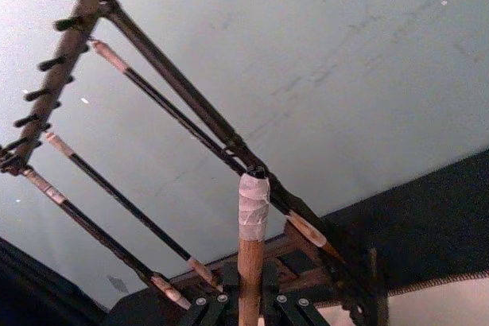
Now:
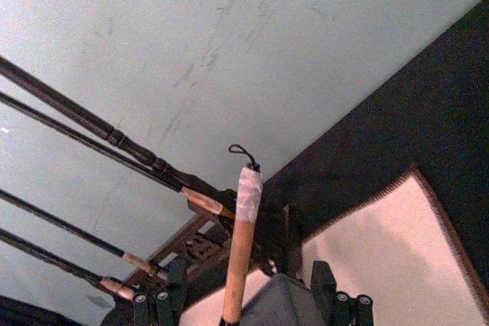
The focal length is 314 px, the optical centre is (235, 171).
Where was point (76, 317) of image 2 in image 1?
[91, 293]
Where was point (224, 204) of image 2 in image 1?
[327, 238]
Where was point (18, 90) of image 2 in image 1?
[111, 65]
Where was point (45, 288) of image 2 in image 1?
[71, 258]
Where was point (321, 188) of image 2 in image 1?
[415, 237]
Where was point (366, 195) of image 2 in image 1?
[485, 263]
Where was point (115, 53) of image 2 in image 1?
[222, 49]
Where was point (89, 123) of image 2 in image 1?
[213, 122]
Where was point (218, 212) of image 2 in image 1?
[320, 245]
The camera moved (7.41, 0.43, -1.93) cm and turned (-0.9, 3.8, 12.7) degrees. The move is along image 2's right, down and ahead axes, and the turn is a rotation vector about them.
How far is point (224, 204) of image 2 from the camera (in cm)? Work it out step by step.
In image 1: (327, 238)
Lens distortion: small
Corrected for the turn = (327, 238) rotated by (0.9, -3.8, -12.7) degrees = (316, 213)
Shift in x = 316 - 224 = 92 px
Pixels from centre = 316 - 235 = 81 px
Depth = (focal length × move right - pixels from centre × move ahead) / shift = (314 × 7.41 - 81 × (-1.93)) / 92 = (2326.74 - (-156.33)) / 92 = 2483.07 / 92 = 27.0 cm
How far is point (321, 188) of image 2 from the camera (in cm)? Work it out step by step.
In image 1: (415, 237)
Lens distortion: small
Corrected for the turn = (415, 237) rotated by (0.9, -3.8, -12.7) degrees = (397, 192)
Shift in x = 397 - 321 = 76 px
Pixels from centre = 397 - 235 = 162 px
Depth = (focal length × move right - pixels from centre × move ahead) / shift = (314 × 7.41 - 162 × (-1.93)) / 76 = (2326.74 - (-312.66)) / 76 = 2639.4 / 76 = 34.7 cm
